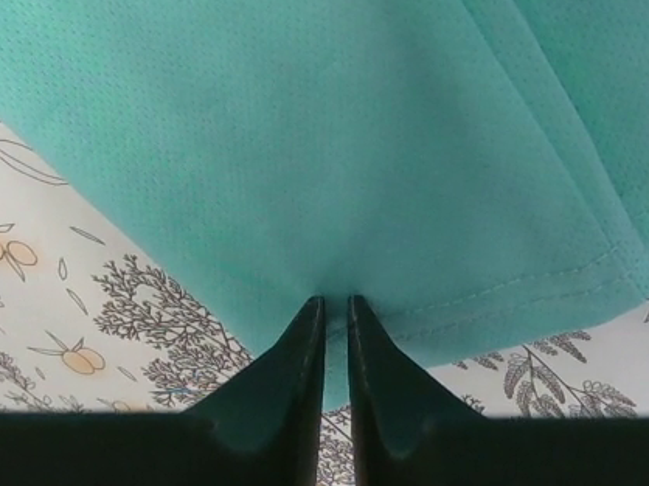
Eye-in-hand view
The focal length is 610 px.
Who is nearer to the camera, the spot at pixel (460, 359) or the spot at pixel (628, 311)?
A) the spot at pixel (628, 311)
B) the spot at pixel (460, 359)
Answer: A
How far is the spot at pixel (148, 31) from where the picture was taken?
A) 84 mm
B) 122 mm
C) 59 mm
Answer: B
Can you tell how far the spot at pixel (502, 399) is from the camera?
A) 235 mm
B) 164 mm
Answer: B
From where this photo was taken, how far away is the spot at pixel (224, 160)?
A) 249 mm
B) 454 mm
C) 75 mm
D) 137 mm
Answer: D
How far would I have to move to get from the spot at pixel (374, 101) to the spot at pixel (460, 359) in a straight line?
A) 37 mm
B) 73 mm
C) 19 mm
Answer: B
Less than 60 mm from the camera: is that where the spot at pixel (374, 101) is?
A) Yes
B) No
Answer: B
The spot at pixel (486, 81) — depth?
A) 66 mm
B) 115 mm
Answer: B
